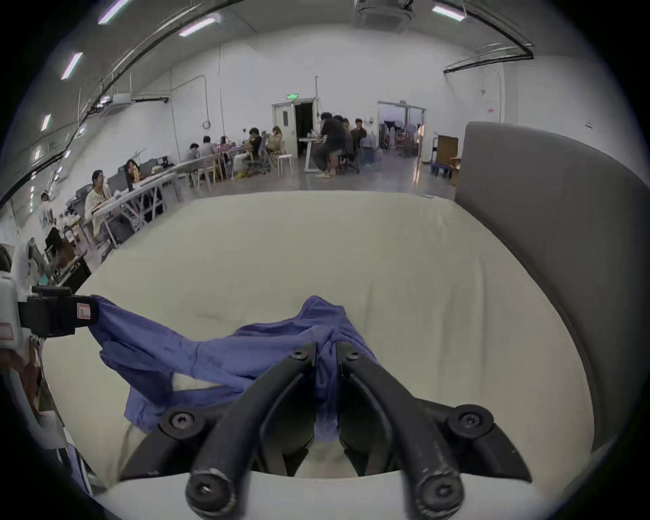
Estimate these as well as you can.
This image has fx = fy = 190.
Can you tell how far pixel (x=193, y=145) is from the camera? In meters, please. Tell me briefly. About 3.71 m from the camera.
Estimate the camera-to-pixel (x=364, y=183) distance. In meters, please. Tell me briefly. I'd estimate 3.24 m.
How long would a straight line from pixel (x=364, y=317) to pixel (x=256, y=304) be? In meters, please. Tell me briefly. Approximately 0.24 m.
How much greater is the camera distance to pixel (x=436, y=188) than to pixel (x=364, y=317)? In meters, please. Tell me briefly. Pixel (x=436, y=188) is 2.92 m farther back.
